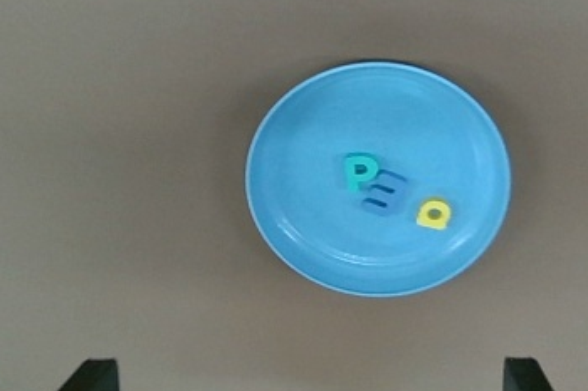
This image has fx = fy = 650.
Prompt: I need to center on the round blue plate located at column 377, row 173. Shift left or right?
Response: right

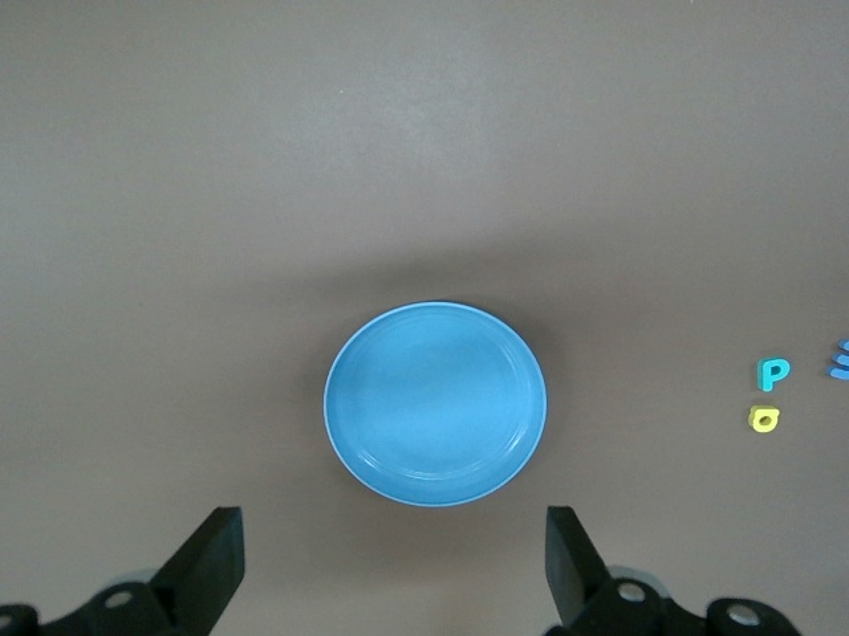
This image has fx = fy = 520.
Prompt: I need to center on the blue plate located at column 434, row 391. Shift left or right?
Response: right

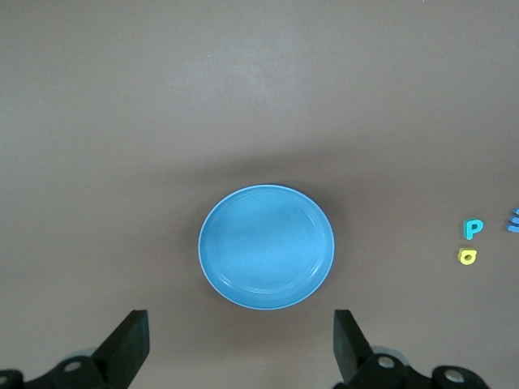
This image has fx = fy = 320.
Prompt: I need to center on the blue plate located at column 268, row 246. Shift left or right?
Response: right

